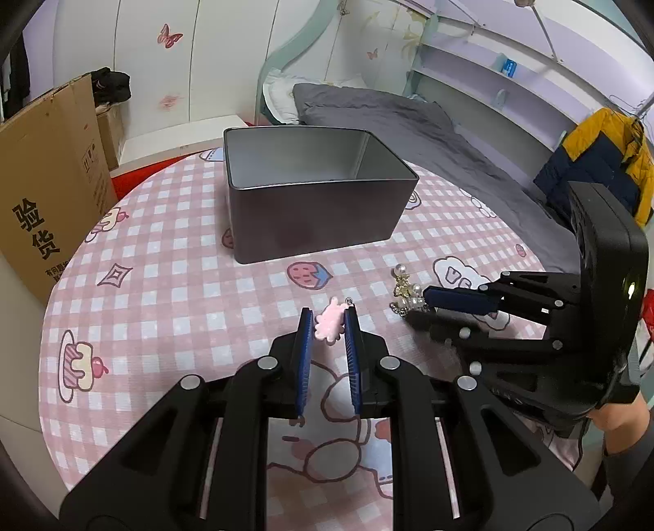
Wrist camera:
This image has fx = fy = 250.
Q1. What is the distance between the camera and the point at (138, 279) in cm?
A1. 14.7 cm

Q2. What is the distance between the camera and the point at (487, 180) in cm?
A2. 91.9 cm

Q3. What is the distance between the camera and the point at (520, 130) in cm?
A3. 104.1 cm

